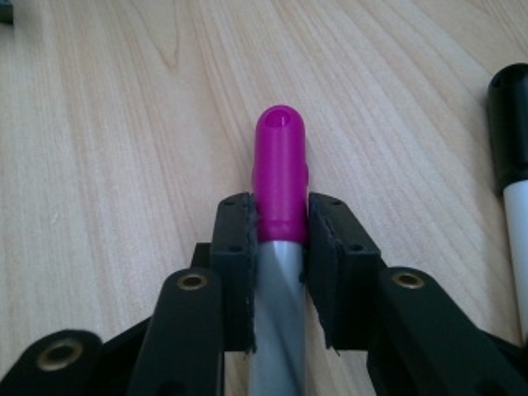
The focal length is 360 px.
[request] i wonder if the magenta cap is wider than 3.3 centimeters
Reply YES or NO.
[reply] NO
